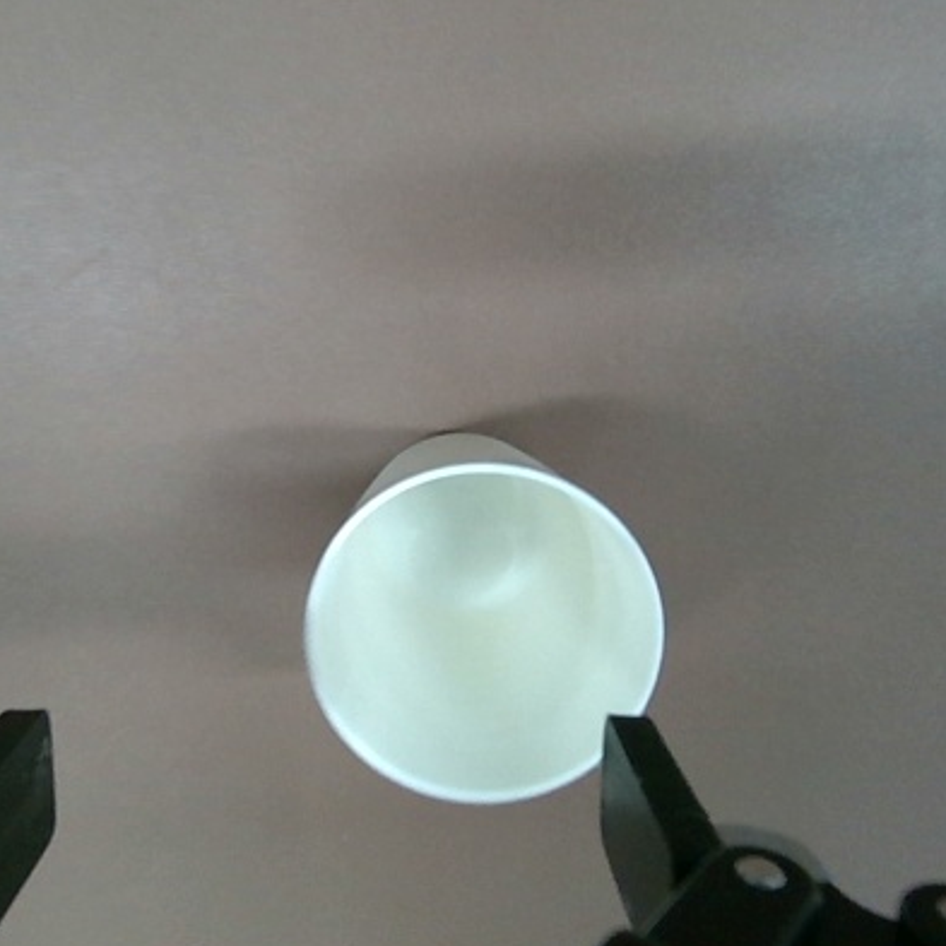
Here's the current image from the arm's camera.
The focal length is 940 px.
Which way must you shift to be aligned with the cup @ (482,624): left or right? right
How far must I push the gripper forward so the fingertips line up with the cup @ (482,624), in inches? 4.0
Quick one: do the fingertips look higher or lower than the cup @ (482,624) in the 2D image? lower
